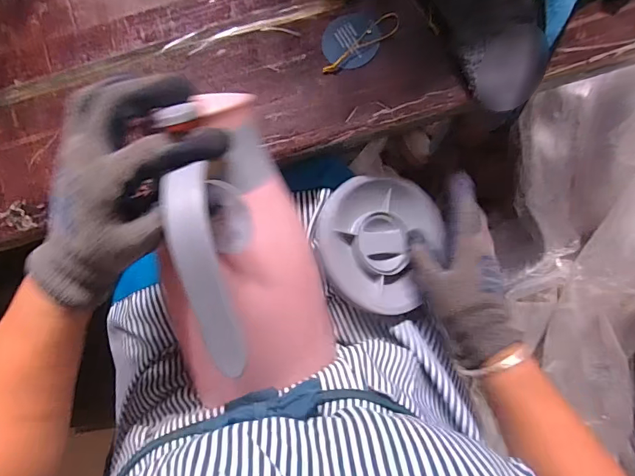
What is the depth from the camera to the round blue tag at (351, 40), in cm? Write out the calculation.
Opposite edges: (320, 43), (379, 43)
Actual size parallel to the image plane ≈ 5.3 cm
Size in pixels = 379 − 320 = 59 px
Focal length ≈ 420 px
Depth = focal length × actual size / size in pixels = 420 × 5.3 / 59 = 37.7 cm
